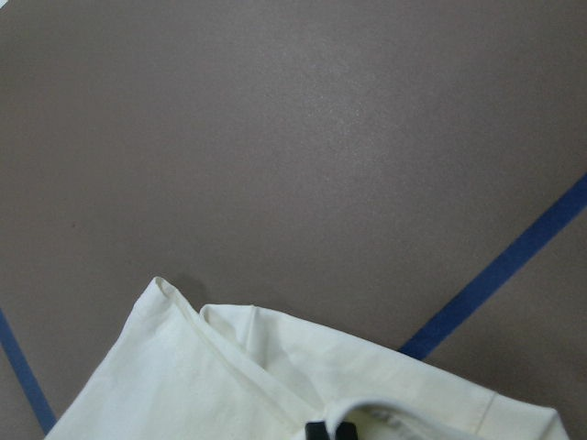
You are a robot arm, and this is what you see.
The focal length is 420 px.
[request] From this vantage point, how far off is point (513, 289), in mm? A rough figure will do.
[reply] 185 millimetres
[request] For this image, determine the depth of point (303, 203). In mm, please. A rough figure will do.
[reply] 225 millimetres
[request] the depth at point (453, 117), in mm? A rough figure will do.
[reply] 213 millimetres
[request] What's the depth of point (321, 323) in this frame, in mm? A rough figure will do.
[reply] 206 millimetres
